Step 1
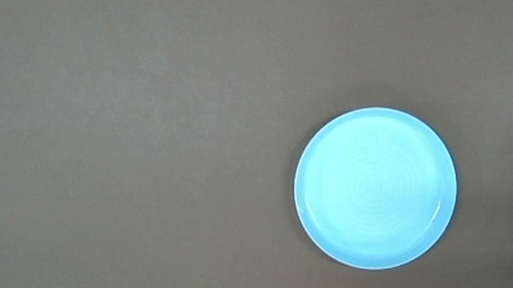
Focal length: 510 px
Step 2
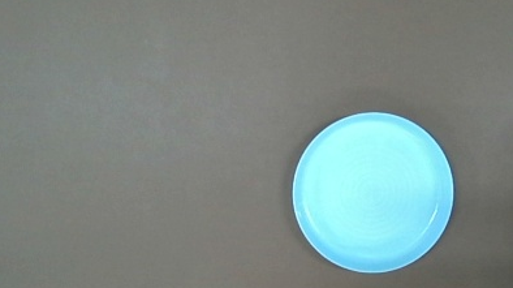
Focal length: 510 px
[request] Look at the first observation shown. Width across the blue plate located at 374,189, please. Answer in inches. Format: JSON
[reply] {"estimate_in": 7.4}
